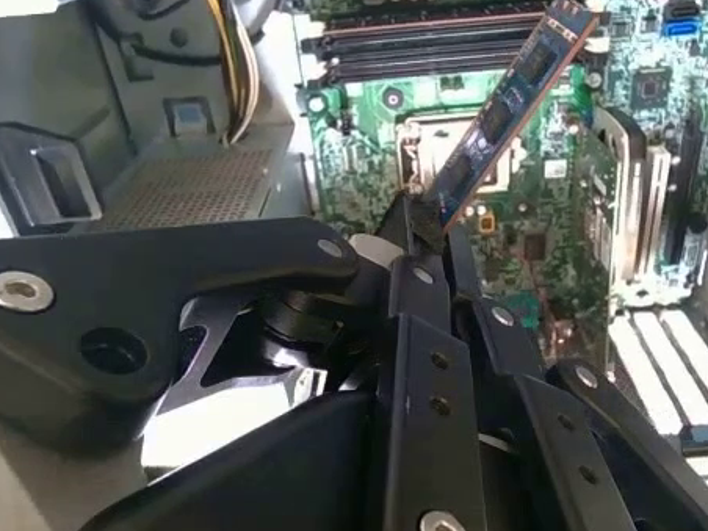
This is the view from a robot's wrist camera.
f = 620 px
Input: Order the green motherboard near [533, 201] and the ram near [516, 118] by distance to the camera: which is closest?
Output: The ram
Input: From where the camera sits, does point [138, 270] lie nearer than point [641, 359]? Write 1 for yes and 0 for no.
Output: 1
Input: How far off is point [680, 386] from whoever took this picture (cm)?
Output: 35.6 cm
